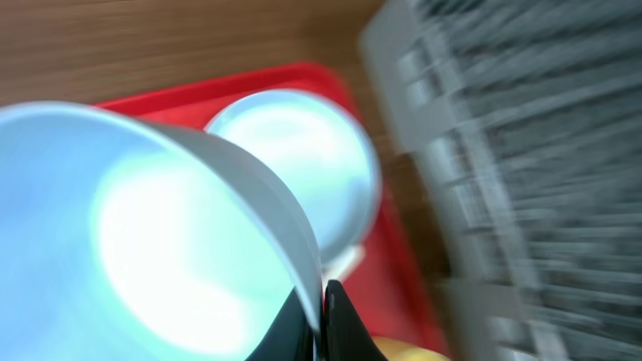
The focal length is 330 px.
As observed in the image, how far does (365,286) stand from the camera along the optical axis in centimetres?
33.5

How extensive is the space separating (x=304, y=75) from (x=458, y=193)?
20.3 centimetres

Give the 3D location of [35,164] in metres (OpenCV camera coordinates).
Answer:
(-0.093, -0.005, 0.105)

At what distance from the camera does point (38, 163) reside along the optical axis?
105 millimetres

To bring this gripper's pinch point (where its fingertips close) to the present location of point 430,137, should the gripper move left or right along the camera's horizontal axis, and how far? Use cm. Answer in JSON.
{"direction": "right", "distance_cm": 11.3}

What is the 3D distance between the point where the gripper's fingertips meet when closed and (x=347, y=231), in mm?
240

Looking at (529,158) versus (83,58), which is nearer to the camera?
(83,58)

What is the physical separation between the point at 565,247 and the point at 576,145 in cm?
13.1

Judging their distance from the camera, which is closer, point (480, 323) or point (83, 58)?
point (83, 58)

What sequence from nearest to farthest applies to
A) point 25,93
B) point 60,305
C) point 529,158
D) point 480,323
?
point 60,305 < point 25,93 < point 480,323 < point 529,158

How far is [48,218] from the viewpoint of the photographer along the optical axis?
115mm

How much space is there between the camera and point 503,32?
408 mm

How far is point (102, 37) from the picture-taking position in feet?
1.033

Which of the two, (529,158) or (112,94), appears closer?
(112,94)

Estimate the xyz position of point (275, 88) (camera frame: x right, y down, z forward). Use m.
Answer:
(-0.050, -0.099, 0.348)

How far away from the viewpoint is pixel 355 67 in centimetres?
37.8

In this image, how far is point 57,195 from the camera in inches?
4.52

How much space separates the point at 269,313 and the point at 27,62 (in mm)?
339

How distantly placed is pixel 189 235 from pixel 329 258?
208mm

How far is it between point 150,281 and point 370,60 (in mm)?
339

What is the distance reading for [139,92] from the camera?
0.315 m

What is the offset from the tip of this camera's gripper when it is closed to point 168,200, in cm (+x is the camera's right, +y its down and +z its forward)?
(-5.9, -2.6, 3.2)

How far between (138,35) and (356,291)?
33.9 centimetres

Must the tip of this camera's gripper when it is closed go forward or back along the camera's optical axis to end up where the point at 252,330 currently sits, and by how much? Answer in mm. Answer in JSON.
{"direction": "forward", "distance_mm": 37}

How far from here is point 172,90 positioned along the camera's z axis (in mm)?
306

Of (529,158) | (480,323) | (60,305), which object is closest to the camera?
(60,305)

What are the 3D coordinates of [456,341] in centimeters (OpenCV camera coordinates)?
(14.7, 17.4, 35.1)
